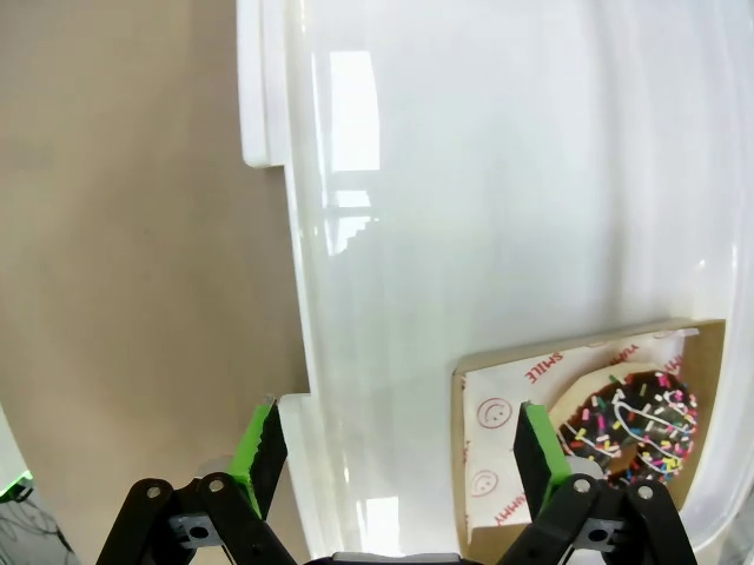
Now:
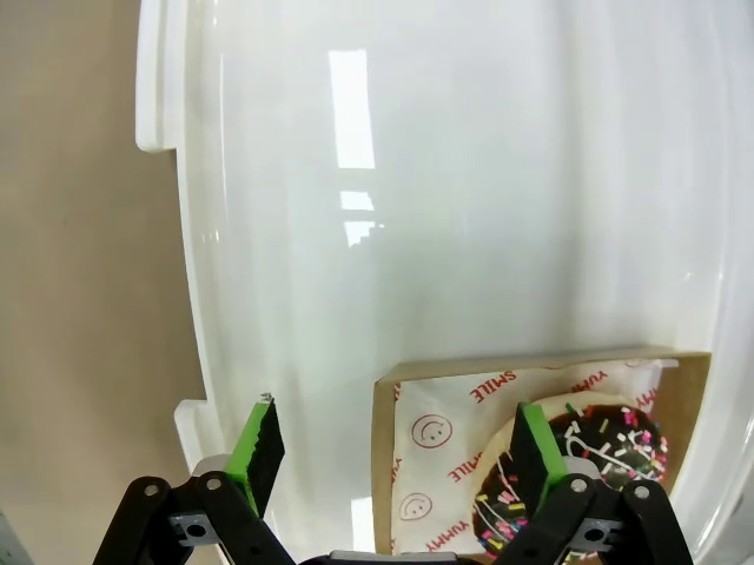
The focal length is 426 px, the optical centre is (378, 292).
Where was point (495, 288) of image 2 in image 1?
[550, 280]
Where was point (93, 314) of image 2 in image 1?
[179, 318]
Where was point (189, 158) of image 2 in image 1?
[295, 173]
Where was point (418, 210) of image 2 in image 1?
[488, 216]
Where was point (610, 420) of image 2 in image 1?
[648, 384]
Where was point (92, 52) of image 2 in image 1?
[170, 69]
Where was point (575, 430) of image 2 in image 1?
[620, 396]
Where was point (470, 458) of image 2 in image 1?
hidden
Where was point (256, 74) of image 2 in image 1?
[344, 98]
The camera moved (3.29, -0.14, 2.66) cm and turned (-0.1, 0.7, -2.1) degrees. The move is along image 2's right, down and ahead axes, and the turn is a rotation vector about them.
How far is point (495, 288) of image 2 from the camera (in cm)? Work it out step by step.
In image 1: (550, 280)
Lens distortion: too large to triangulate
Estimated depth ≈ 16.5 cm
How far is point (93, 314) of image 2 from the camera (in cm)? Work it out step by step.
In image 1: (179, 318)
Lens distortion: too large to triangulate
Estimated depth ≈ 17.5 cm
